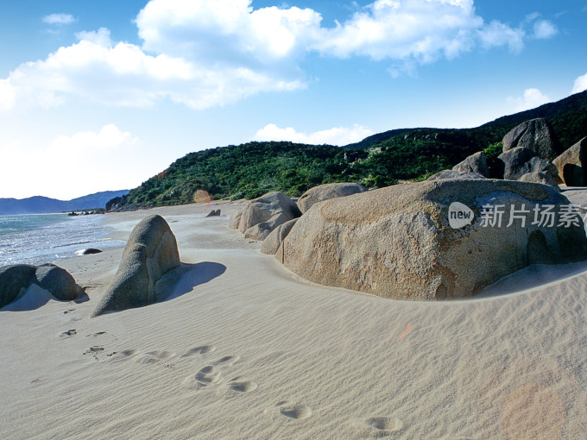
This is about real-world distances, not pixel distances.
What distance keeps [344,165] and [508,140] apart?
2051 centimetres

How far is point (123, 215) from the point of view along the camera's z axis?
35.6 meters

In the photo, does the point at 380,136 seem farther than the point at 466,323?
Yes

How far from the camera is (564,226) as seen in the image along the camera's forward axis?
502 centimetres

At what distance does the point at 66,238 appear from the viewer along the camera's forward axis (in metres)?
17.7

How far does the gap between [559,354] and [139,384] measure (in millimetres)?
3363

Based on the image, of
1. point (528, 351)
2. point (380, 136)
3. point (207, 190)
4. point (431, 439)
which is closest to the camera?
point (431, 439)

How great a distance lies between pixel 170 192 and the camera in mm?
44376

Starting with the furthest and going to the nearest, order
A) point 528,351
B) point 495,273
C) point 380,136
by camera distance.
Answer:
point 380,136, point 495,273, point 528,351

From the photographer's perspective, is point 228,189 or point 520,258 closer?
point 520,258

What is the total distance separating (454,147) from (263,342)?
135 feet

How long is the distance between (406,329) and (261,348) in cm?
140

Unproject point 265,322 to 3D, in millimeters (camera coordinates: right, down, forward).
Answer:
(-319, 1169, 4235)

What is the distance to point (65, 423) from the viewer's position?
260 cm

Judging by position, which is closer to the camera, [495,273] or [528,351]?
[528,351]

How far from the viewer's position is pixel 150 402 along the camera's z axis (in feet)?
9.11

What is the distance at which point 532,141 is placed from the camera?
65.9 feet

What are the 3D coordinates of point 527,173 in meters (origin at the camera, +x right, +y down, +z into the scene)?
(10.11, -1.99, 15.85)

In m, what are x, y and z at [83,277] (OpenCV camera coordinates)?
(-4.63, 1.27, 8.17)

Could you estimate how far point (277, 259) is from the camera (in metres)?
7.58

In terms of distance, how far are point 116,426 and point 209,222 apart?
52.7ft

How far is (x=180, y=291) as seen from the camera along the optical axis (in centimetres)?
621

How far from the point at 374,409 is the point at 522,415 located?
0.92 metres
